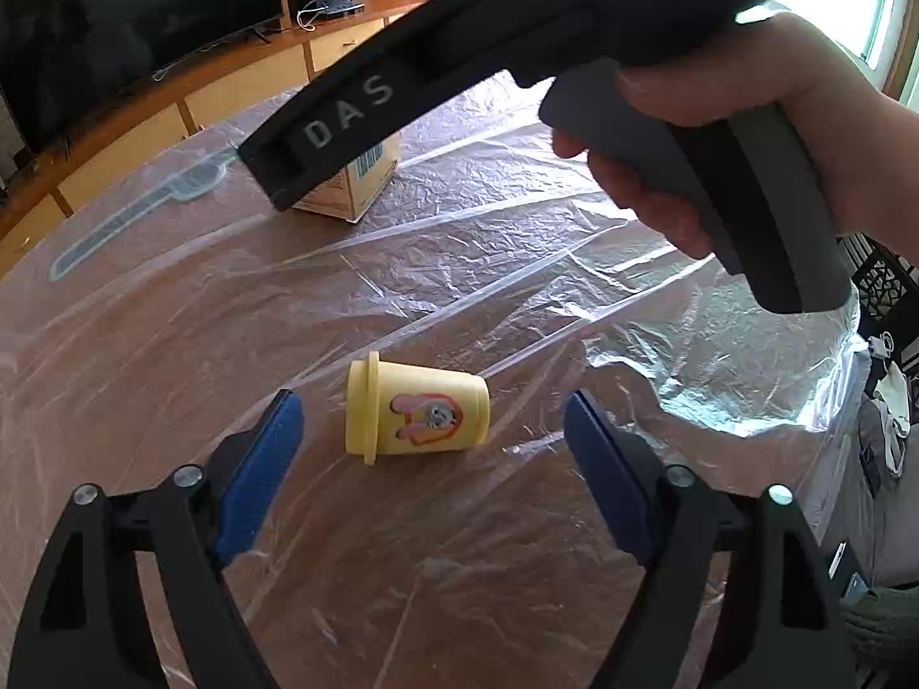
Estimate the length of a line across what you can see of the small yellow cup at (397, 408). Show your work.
Actual size ≈ 4.2 cm
Edge pixels: (347, 408), (490, 410)
Size in pixels = √((490 - 347)² + (410 - 408)²) = 143 px
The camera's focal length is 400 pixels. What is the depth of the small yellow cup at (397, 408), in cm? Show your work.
Distance = focal length · actual size / size in pixels = 400 · 4.2 / 143 = 11.7 cm
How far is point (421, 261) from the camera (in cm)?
17.9
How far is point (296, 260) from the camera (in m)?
0.179
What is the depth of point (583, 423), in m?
0.097
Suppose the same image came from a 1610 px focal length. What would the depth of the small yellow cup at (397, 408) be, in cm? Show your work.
Distance = focal length · actual size / size in pixels = 1610 · 4.2 / 143 = 47.3 cm
